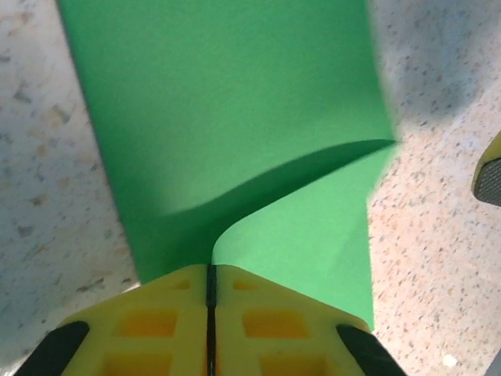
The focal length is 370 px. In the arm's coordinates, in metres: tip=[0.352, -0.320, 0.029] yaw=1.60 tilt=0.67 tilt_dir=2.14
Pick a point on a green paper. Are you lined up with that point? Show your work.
Green paper: pixel (226, 85)
Where the gripper would land if it went straight down: (181, 261)
Error right in the picture ≈ 0.014 m
Error up in the picture ≈ 0.051 m
Picture right, in the arm's axes = (cos(yaw), sin(yaw)) = (cos(1.60), sin(1.60)) = (-0.029, 1.000)
Picture up, in the arm's axes = (-sin(yaw), cos(yaw)) = (-1.000, -0.029)
Move = error right · picture right + error up · picture up = 0.014 · (-0.029, 1.000) + 0.051 · (-1.000, -0.029) = (-0.051, 0.013) m
New position = tip + move = (0.352, -0.320) + (-0.051, 0.013) = (0.301, -0.307) m
Distance to move = √((-0.051)² + 0.013²) = 0.053 m
Lined up (within 0.02 m)? 0.053 ≥ 0.02, so no
